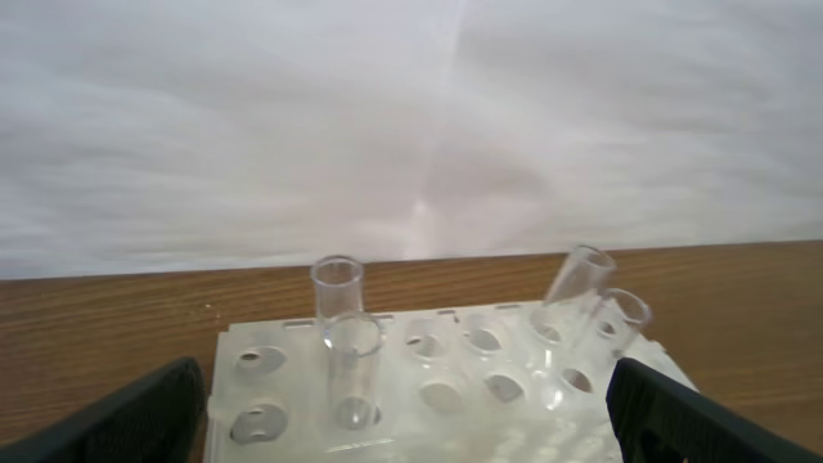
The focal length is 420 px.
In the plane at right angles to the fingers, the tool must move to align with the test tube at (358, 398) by nineteen millimetres to the left and forty-five millimetres down.
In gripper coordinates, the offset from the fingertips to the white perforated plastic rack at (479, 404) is twenty-seven millimetres to the right, fifty-seven millimetres down and forty-six millimetres forward.
